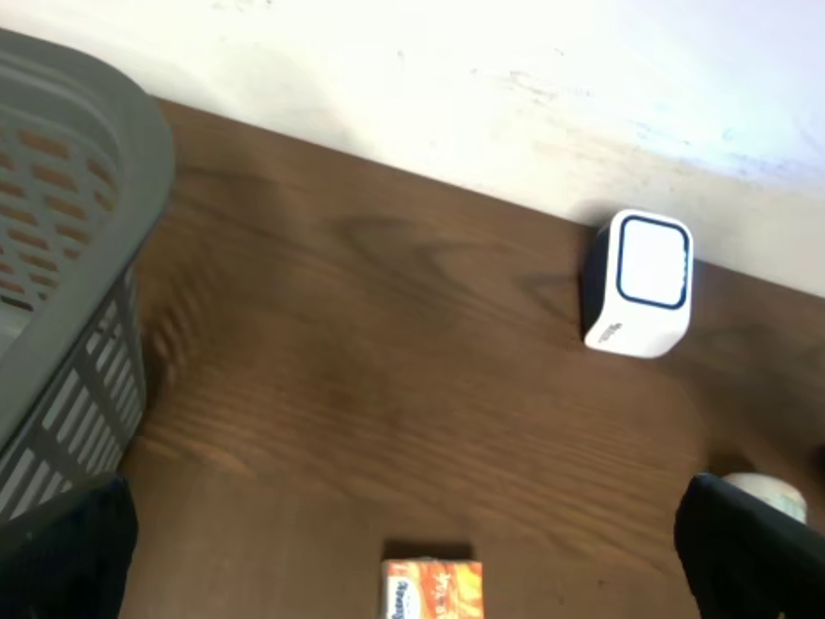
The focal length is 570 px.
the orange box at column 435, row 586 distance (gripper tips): 352 mm
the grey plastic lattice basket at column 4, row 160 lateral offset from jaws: left by 220 mm
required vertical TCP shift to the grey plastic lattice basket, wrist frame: up by 5 mm
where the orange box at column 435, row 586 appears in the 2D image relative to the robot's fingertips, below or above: below
